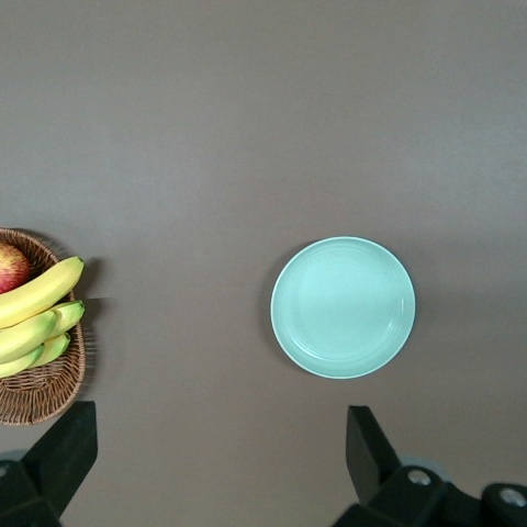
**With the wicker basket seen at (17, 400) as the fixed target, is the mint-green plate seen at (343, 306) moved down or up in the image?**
down

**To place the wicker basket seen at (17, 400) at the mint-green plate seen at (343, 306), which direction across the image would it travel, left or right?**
right

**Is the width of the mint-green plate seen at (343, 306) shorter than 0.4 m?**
yes

